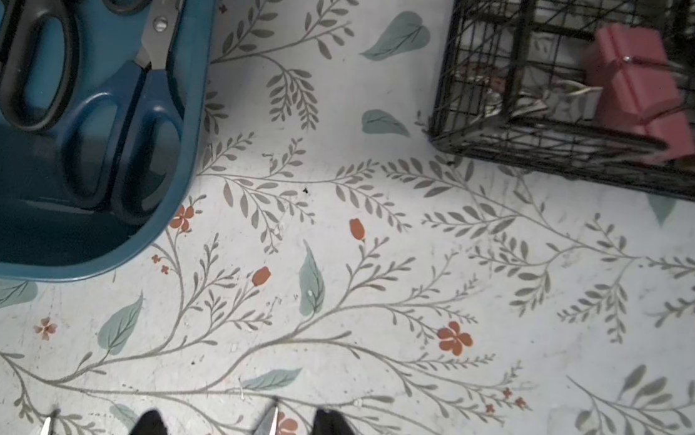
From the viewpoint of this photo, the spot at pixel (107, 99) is 18 centimeters away.
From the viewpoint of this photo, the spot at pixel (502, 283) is 22 centimeters away.
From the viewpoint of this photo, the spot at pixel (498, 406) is 22 centimeters away.
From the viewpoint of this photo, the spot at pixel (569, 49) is 22 centimeters away.
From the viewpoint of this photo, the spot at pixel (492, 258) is 22 centimeters away.
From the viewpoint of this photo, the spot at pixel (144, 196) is 19 centimeters away.
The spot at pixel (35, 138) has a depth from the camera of 18 centimeters.
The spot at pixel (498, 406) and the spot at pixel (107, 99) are 23 centimeters apart.
